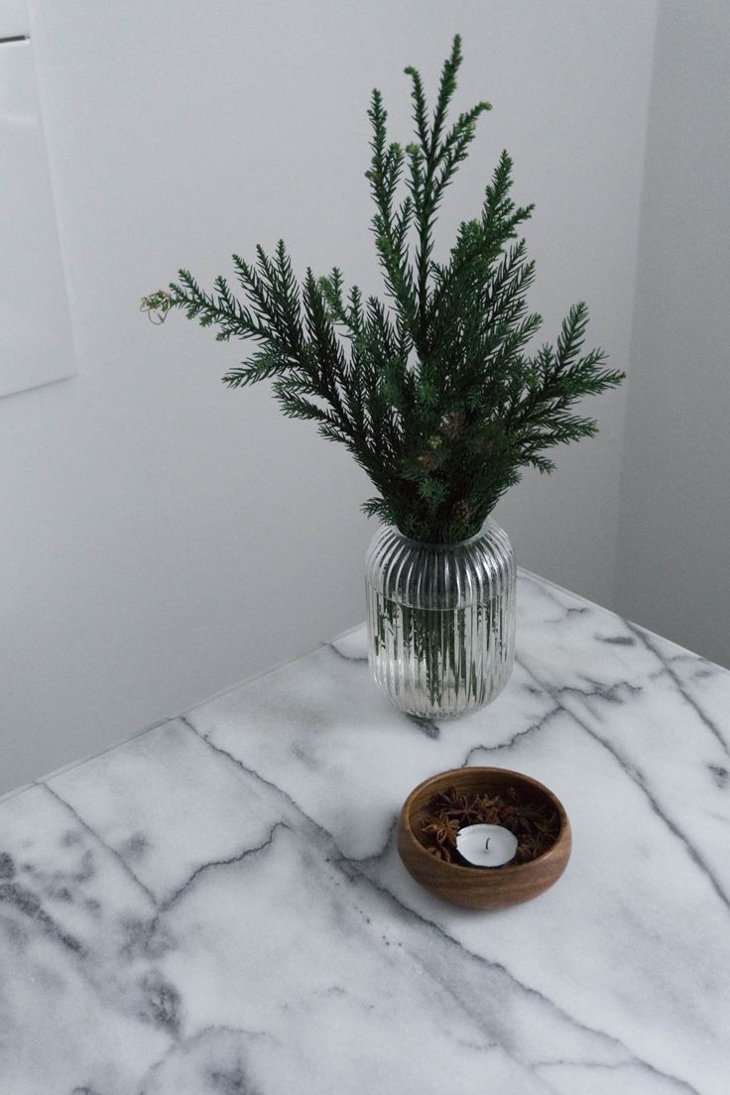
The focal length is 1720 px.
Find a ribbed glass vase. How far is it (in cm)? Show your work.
Position in the image: (440, 620)
Opposite edges: (440, 546), (440, 716)
Span in pixels = 716 - 546 = 170 px
Real span: about 12.1 cm
Depth = focal length * real span / span in pixels = 1720 * 12.1 / 170 = 122.4 cm
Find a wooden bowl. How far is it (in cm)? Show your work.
Position in the image: (480, 877)
Opposite edges: (400, 820), (563, 869)
Span in pixels = sqrt((563 - 400)^2 + (869 - 820)^2) = 170 px
Real span: about 10.9 cm
Depth = focal length * real span / span in pixels = 1720 * 10.9 / 170 = 110.3 cm
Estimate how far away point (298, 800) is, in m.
1.194
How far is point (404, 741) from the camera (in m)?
1.246
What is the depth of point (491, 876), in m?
1.080
